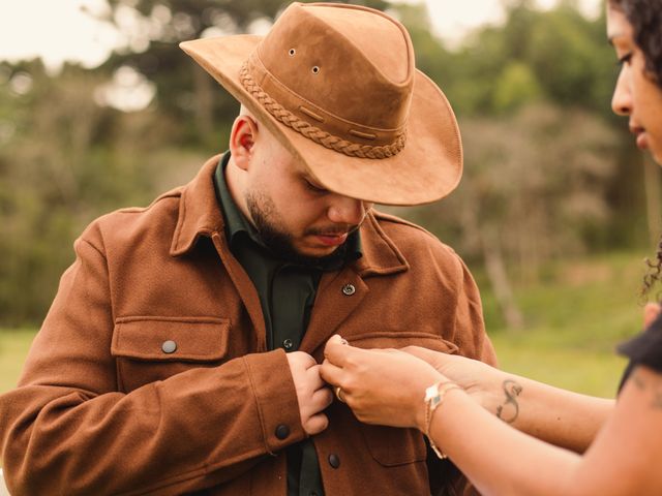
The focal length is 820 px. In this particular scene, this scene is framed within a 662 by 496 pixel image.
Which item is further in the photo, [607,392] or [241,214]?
[607,392]

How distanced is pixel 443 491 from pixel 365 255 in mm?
928

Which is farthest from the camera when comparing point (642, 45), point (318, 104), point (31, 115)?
point (31, 115)

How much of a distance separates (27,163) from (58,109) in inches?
146

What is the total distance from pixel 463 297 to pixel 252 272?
837 millimetres

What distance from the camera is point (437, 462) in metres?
3.05

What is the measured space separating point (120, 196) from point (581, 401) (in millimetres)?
25618

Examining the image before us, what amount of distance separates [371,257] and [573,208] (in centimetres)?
3370

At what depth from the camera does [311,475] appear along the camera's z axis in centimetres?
274

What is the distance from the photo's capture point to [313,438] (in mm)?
2748

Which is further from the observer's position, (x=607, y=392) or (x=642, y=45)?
(x=607, y=392)

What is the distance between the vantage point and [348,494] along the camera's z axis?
2721mm

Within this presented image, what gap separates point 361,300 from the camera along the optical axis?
9.64 ft

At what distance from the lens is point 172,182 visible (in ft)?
89.0

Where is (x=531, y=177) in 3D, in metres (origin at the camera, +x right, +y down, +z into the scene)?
(8.07, -2.86, 32.88)

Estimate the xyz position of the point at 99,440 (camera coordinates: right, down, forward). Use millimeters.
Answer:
(-711, 593, 2508)

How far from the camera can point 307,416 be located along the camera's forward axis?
2.63 m

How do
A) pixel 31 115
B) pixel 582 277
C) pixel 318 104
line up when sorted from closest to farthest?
pixel 318 104, pixel 31 115, pixel 582 277

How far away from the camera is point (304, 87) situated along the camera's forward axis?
258cm

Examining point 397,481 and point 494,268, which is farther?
point 494,268

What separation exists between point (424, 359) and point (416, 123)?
0.84m

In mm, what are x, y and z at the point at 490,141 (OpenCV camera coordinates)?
(6319, -4233, 32250)

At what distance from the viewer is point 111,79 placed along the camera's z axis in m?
31.5
